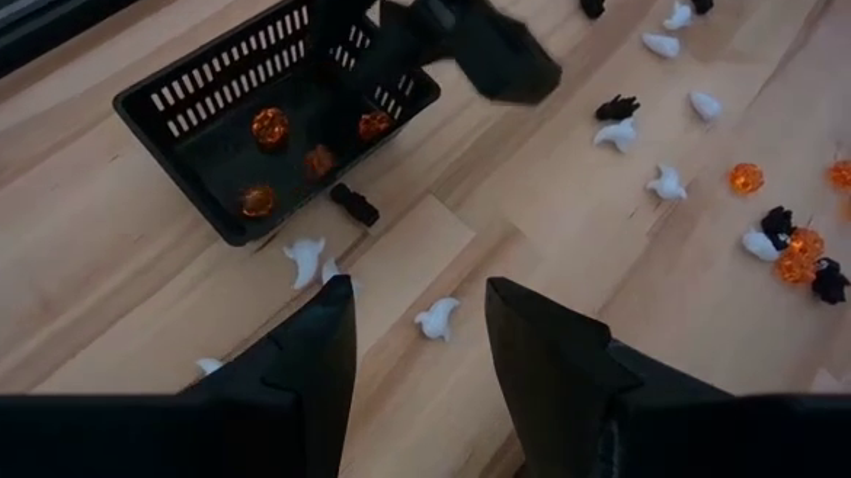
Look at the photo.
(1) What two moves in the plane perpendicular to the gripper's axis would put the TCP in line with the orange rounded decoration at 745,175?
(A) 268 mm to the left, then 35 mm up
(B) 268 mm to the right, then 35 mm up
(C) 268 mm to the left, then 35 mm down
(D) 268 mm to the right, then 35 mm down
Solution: D
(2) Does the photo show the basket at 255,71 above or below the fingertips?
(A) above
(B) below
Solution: A
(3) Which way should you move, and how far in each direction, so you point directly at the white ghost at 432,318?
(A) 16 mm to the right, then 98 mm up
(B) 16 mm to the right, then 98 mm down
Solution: B
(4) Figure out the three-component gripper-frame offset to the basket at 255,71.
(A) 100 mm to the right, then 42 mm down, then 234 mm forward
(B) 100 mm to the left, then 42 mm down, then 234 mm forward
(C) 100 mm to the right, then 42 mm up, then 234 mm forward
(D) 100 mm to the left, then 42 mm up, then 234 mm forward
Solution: D
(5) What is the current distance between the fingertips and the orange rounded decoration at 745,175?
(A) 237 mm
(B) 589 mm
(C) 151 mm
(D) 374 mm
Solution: D
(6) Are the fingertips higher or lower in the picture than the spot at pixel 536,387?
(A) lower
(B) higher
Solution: B
